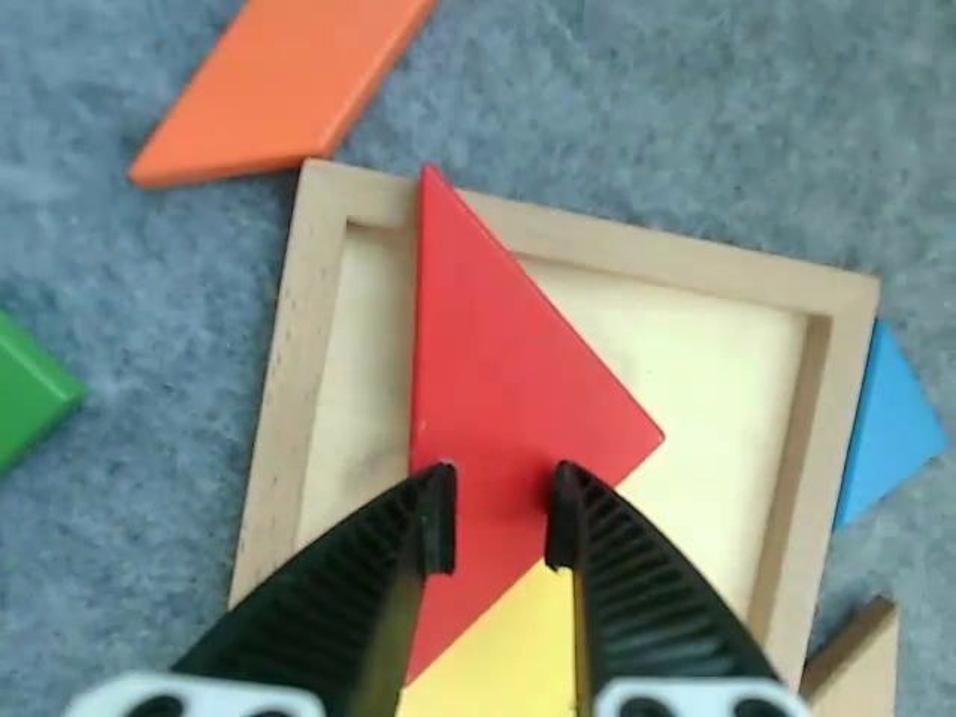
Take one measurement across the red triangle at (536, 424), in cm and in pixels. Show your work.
Physical size ≈ 4.9 cm
Endpoints: (413, 423), (656, 426)
Apparent size = sqrt((656 - 413)^2 + (426 - 423)^2) = 243 px
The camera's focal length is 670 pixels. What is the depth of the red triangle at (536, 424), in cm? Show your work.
Distance = focal length * physical size / apparent size = 670 * 4.9 / 243 = 13.5 cm
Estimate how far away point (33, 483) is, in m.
0.130
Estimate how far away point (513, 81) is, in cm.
13.6
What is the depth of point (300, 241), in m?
0.124
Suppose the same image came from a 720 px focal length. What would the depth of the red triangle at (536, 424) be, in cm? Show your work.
Distance = focal length * physical size / apparent size = 720 * 4.9 / 243 = 14.5 cm
